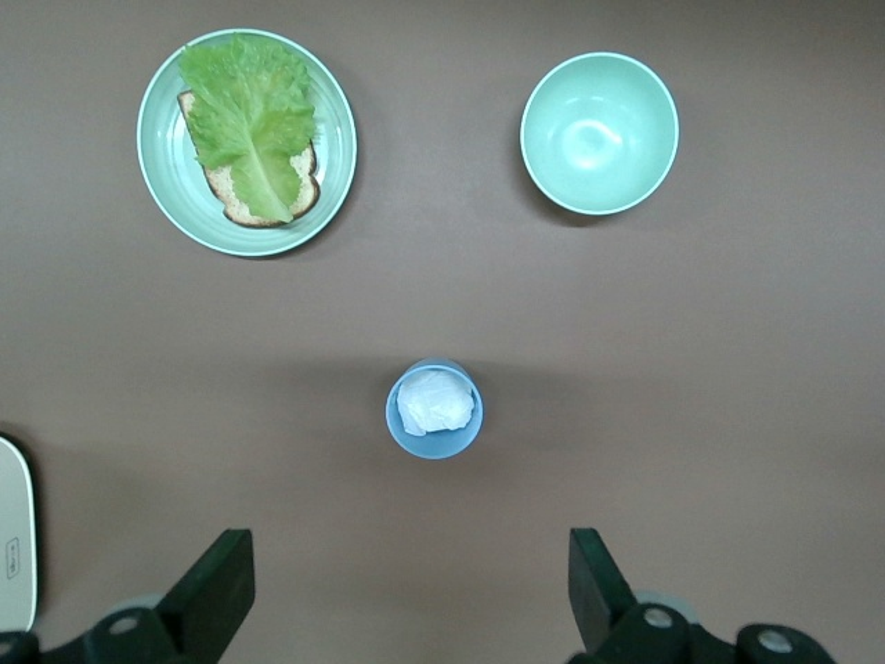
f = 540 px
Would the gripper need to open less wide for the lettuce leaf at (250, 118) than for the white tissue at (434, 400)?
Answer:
no
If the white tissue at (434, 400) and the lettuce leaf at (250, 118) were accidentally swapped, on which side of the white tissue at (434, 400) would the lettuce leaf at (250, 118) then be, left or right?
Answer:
right
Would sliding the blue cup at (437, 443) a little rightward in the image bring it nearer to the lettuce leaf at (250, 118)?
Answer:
no
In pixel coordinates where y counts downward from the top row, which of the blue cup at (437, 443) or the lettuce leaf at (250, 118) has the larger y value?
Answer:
the blue cup
